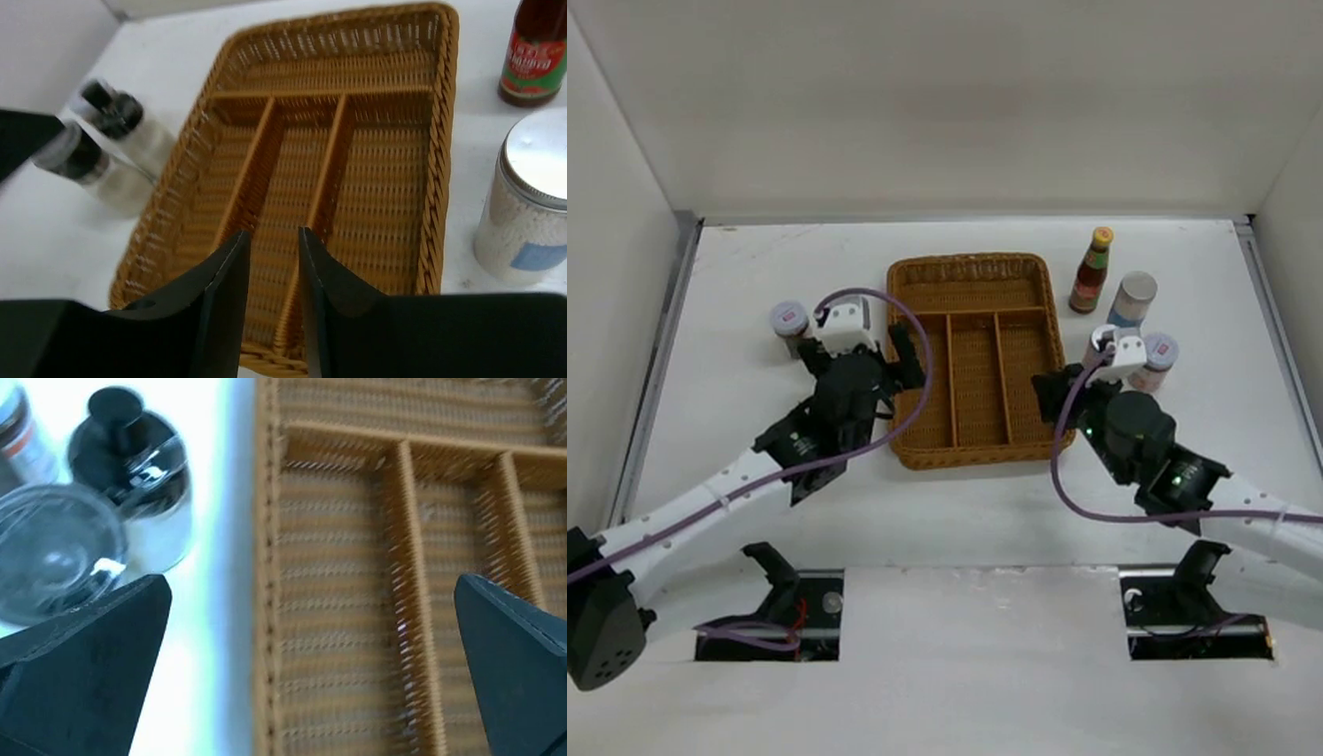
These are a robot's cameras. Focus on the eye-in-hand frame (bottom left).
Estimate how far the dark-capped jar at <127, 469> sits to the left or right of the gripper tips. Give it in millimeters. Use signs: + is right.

-92

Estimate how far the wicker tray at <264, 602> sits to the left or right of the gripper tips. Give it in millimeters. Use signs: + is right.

-31

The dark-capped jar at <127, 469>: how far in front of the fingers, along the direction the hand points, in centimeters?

9.3

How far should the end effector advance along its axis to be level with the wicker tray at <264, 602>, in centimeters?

6.7

